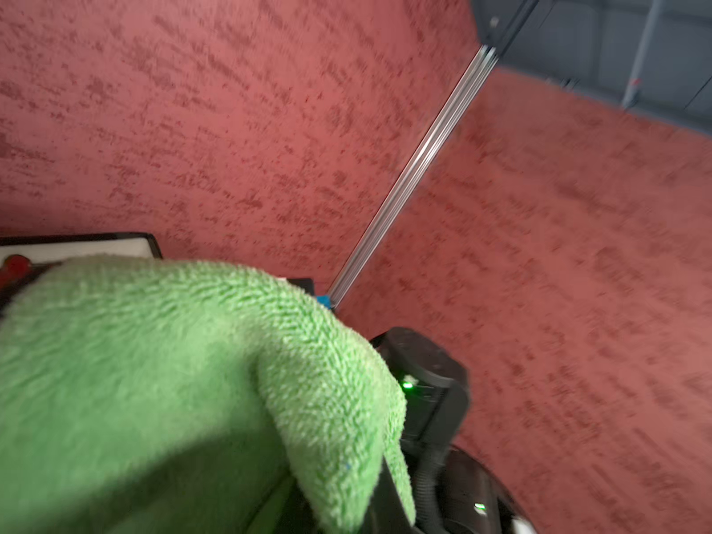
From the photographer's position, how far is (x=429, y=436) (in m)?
0.21

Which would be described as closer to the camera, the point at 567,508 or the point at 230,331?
the point at 230,331

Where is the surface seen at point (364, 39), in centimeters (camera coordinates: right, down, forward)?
(1.1, -32.5, 45.4)

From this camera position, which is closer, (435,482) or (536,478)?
(435,482)

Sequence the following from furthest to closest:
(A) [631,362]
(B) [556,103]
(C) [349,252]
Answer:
(C) [349,252], (B) [556,103], (A) [631,362]

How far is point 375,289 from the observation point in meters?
0.79

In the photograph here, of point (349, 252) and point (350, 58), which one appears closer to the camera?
point (350, 58)

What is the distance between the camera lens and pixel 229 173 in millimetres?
439

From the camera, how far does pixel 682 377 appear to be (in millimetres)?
486

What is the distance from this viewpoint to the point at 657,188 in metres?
0.52

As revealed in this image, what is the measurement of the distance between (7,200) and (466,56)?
773mm

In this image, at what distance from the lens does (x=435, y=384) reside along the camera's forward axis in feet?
0.64

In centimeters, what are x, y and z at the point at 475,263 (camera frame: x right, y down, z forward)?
(25.7, -0.7, 66.2)

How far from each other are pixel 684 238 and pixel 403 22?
0.55 meters

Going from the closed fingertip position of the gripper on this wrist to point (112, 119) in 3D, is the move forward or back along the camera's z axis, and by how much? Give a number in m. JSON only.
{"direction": "forward", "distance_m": 0.217}

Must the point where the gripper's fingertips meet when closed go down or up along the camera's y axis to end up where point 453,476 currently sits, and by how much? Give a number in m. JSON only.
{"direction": "down", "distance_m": 0.098}

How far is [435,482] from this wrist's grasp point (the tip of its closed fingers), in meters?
0.16

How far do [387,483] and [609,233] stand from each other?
0.66 metres

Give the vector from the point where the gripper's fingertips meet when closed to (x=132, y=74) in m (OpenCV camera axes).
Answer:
(-0.231, -0.239, 0.205)

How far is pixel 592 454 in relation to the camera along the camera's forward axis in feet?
1.75

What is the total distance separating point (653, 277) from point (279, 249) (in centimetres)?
65.4

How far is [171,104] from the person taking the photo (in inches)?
13.37

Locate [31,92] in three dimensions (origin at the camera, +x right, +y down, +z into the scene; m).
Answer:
(-0.302, -0.152, 0.262)

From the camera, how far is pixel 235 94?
1.241ft

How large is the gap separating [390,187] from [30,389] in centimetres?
73.8

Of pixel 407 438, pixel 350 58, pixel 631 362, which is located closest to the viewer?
pixel 407 438

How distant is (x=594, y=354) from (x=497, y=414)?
7.97 inches
